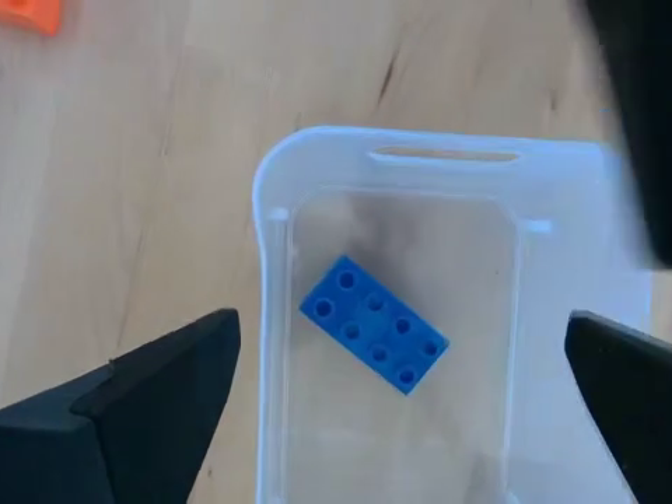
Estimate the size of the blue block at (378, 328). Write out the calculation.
Real span ≈ 6.3 cm
Opposite edges: (320, 280), (428, 370)
Apparent span = √((428 - 320)² + (370 - 280)²) = 141 px
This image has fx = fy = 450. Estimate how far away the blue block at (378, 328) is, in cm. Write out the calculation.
Depth = focal length × real span / apparent span = 450 × 6.3 / 141 = 20.1 cm
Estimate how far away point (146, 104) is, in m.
0.213
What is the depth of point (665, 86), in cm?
7.2
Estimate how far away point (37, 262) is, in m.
0.208
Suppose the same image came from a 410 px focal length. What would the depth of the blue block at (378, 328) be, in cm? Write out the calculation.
Depth = focal length × real span / apparent span = 410 × 6.3 / 141 = 18.3 cm
